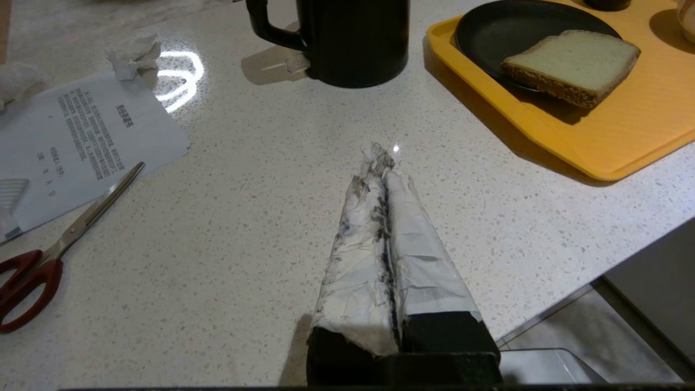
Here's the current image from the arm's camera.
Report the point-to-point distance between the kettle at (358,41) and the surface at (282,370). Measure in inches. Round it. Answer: approximately 13 in
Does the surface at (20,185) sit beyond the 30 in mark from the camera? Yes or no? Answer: no
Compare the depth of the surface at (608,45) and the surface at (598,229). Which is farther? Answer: the surface at (608,45)
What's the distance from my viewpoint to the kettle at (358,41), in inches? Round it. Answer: approximately 16 in
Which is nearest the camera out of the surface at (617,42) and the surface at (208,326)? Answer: the surface at (208,326)
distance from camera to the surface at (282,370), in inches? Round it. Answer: approximately 10 in
